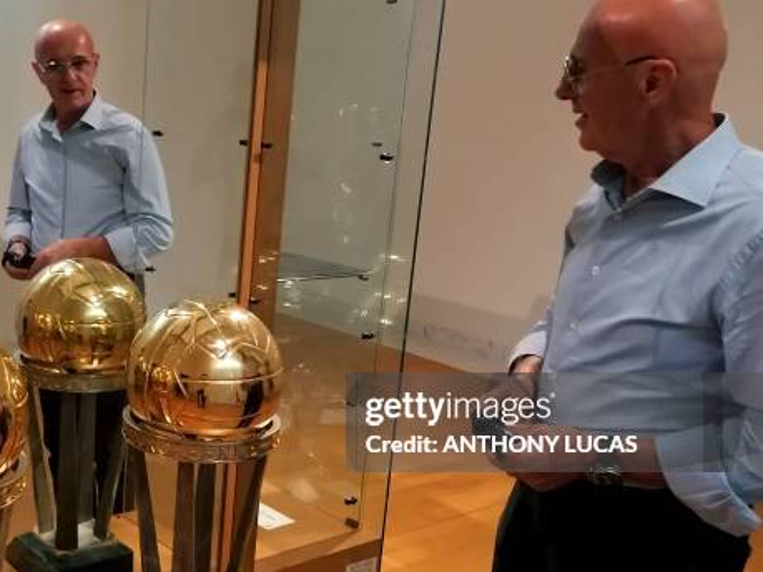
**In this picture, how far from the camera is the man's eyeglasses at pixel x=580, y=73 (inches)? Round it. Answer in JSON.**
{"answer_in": 73}

